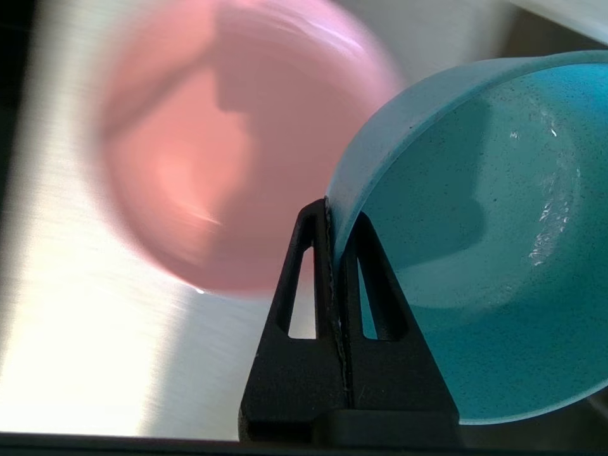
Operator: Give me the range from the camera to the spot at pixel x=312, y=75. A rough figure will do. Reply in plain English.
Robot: Estimated at 26 centimetres.
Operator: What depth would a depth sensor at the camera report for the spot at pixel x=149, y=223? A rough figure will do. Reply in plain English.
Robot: Close to 25 centimetres.
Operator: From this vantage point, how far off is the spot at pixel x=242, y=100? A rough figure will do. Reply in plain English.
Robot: Roughly 26 centimetres.
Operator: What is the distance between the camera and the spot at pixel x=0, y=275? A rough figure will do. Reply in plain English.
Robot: 25 centimetres from the camera.
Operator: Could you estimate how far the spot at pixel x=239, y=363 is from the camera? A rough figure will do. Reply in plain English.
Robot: Roughly 29 centimetres from the viewpoint.
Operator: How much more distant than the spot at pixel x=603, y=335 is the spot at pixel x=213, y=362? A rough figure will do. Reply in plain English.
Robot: That's about 15 centimetres.
